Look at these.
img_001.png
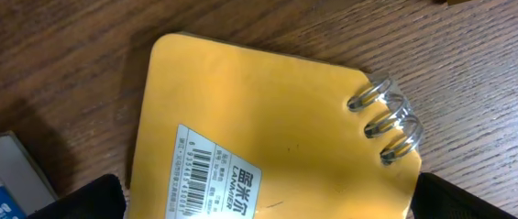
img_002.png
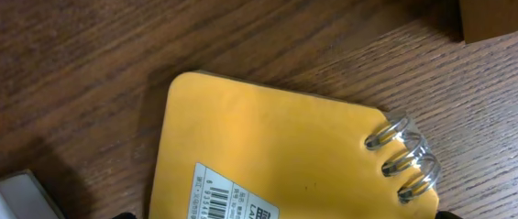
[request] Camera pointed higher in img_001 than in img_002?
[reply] no
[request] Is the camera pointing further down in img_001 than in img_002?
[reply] yes
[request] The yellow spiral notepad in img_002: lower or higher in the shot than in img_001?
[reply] lower
